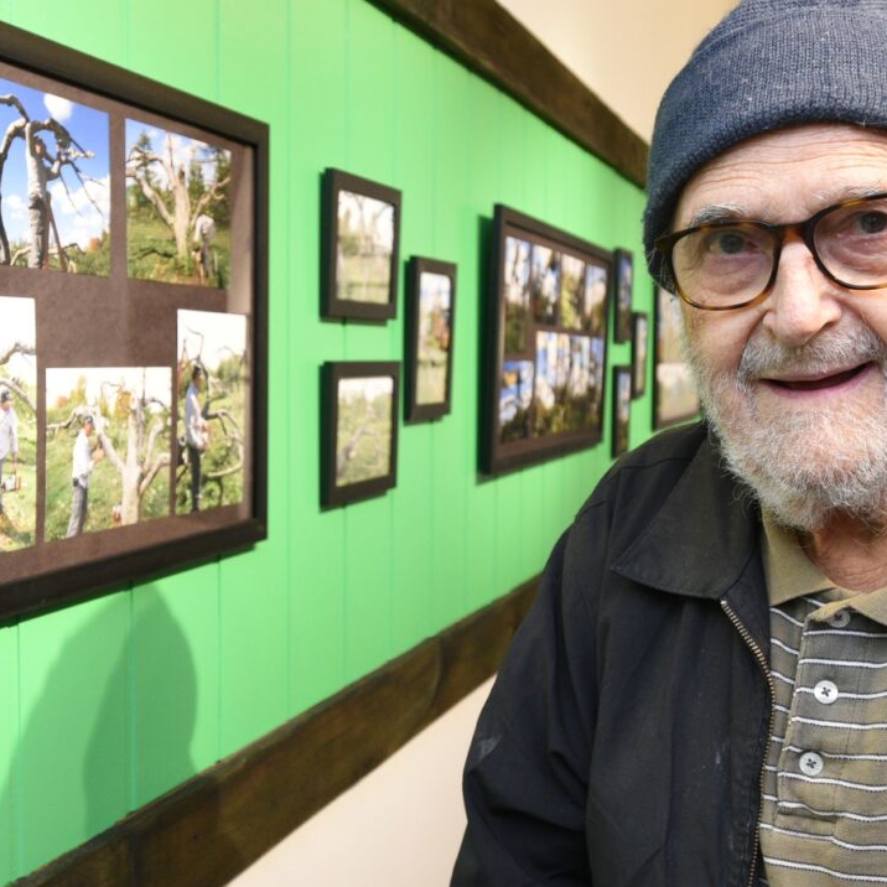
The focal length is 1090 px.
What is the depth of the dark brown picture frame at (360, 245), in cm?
210.4
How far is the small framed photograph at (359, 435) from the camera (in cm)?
223.8
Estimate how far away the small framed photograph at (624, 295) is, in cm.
479.3
